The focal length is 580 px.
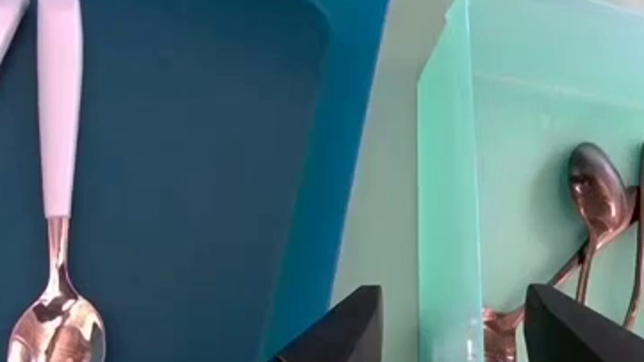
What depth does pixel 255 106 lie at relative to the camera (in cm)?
26.6

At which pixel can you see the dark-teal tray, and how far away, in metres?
(184, 113), 0.257 metres

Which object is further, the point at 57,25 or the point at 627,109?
the point at 627,109

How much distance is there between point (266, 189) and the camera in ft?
0.83

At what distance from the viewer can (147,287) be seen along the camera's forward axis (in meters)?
0.23

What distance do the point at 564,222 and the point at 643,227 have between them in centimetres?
4.9

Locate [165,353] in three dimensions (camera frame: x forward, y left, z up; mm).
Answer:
(225, 58, -65)

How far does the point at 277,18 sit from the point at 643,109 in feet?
0.70

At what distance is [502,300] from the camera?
0.26 metres

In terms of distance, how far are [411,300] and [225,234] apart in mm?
85

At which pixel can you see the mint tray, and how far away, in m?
(628, 79), 0.297 m

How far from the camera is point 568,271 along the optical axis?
272 mm

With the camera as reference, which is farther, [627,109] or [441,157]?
[627,109]

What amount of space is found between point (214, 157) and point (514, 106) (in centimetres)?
15.6

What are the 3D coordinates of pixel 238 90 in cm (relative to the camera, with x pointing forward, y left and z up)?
(26.6, 3.5, 3.9)

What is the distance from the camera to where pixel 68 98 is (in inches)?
9.38

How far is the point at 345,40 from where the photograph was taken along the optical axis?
27.0cm

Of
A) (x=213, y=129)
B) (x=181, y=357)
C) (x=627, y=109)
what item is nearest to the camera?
(x=181, y=357)

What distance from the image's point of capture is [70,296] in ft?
0.72
